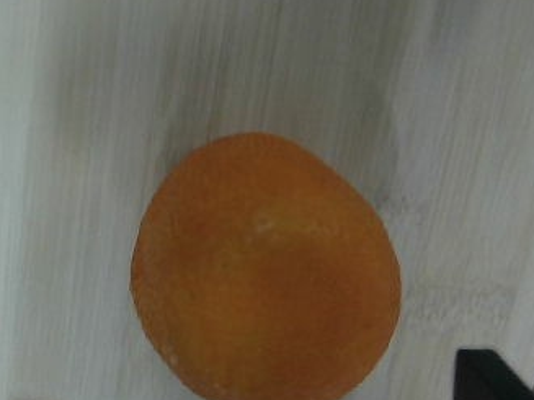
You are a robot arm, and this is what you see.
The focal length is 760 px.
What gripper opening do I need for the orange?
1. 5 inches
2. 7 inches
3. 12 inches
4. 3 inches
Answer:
4
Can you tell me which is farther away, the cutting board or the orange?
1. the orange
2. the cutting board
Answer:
2
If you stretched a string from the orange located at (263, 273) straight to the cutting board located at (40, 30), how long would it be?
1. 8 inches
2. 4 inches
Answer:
2
